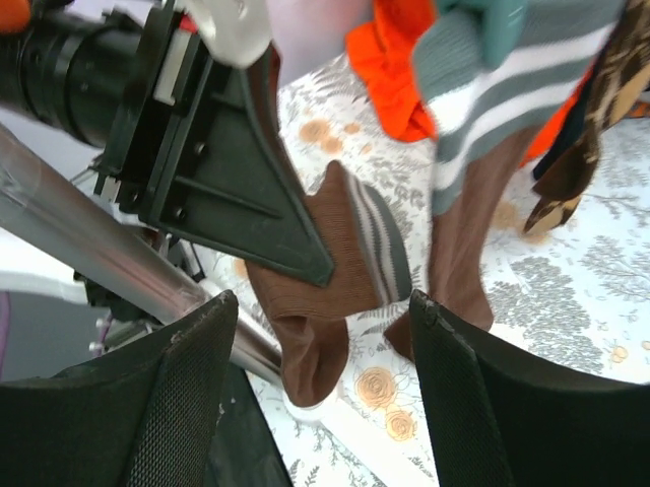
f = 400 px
- Based on this wrist cam shot, is the sock seen at (352, 218) left of where the TCP is now? Write 1 for yes and 0 for no.
- 0
- Along the tool's pointing axis, how far past the tip is the sock seen at (352, 218)?
- Approximately 5.0cm.
